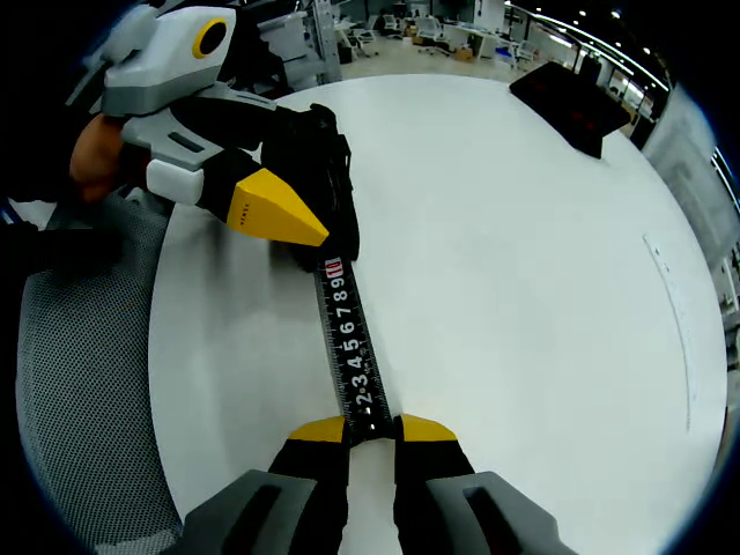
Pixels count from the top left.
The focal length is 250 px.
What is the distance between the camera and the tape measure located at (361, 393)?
11.1 centimetres

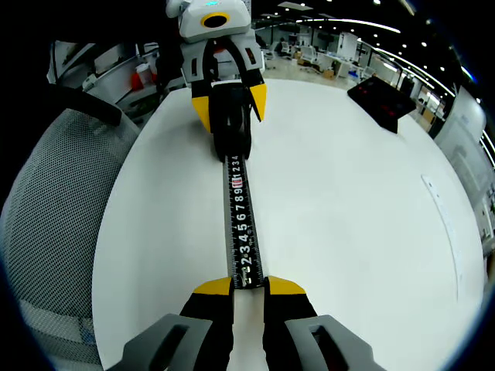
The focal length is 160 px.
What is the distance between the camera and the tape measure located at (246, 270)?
11.8 centimetres

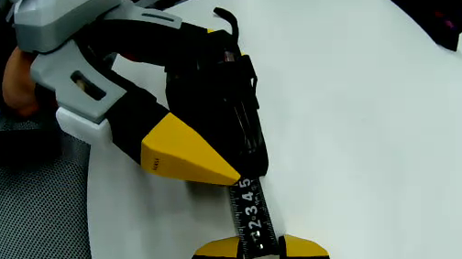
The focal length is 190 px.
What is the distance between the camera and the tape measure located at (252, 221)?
10.8 centimetres

